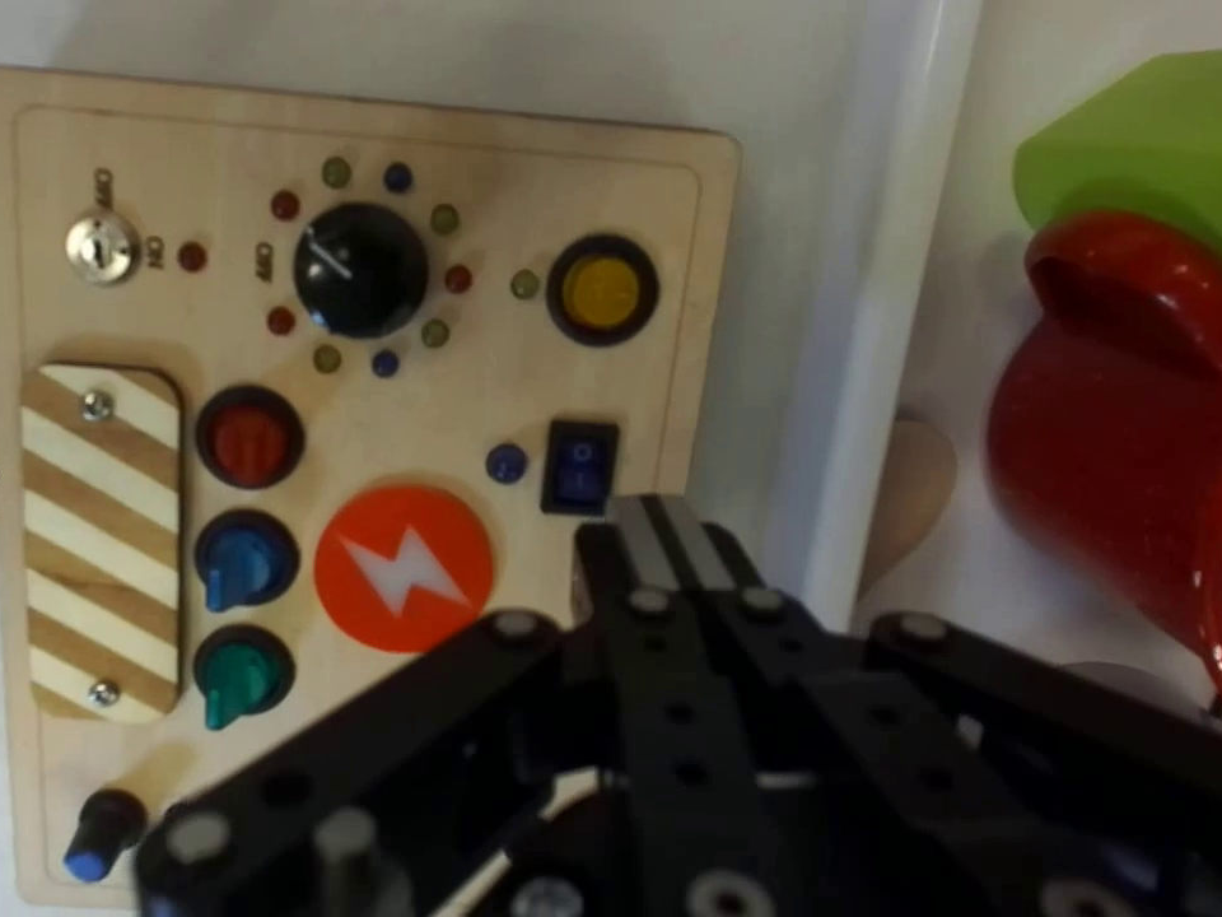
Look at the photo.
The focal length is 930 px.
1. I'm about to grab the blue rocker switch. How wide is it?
1.5 centimeters.
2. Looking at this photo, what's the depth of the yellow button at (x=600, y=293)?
19.0 centimeters.
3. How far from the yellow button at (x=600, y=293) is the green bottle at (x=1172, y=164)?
10.5 centimeters.
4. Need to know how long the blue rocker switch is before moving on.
2.1 centimeters.
